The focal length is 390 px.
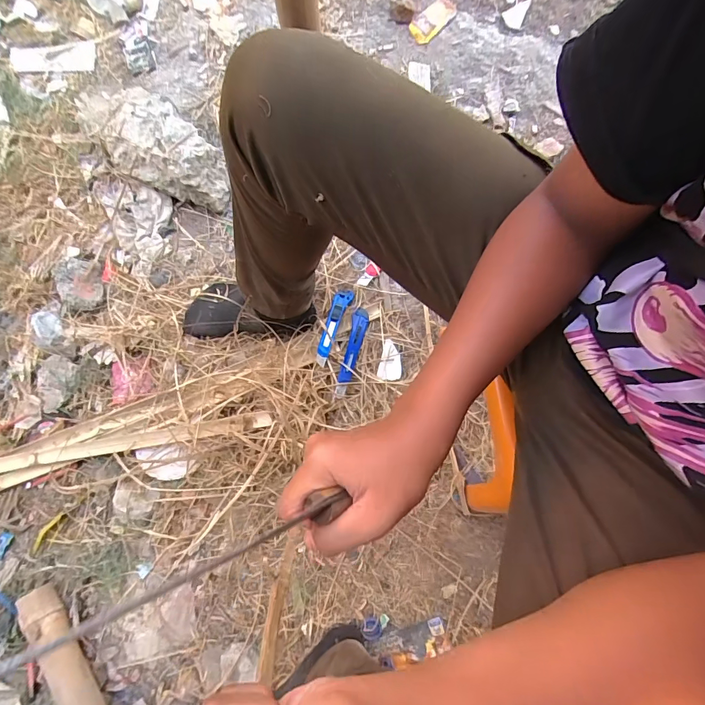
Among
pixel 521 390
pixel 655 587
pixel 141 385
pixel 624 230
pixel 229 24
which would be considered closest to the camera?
pixel 655 587

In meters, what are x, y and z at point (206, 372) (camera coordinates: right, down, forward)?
(-0.260, 0.036, 0.700)

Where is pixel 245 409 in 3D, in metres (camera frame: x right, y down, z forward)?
(-0.185, 0.098, 0.681)

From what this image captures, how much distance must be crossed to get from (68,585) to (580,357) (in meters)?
0.804

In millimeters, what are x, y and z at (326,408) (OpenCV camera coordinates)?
(-46, 97, 687)

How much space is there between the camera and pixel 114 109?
77.2 centimetres

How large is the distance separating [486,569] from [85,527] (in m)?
0.658

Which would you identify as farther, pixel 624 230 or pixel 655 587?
pixel 624 230

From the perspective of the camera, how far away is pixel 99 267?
78.2 centimetres

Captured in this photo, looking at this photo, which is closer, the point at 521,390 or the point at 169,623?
the point at 521,390

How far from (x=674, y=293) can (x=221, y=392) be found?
627 mm

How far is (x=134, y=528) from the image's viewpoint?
0.646 m

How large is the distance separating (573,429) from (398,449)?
7.10 inches

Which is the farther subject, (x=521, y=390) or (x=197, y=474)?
(x=197, y=474)

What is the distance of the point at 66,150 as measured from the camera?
82.6cm

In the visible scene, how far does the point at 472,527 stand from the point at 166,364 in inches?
23.39

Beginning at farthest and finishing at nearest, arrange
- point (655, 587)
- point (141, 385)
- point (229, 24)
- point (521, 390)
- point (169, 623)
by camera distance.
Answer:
point (229, 24)
point (141, 385)
point (169, 623)
point (521, 390)
point (655, 587)

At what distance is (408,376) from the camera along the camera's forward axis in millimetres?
700

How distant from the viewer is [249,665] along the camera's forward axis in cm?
59.8

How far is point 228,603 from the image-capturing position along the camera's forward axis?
63.0 cm

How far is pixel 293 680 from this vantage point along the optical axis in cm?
57.4

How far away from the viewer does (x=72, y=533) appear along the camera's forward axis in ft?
2.133

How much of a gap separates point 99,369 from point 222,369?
233 mm
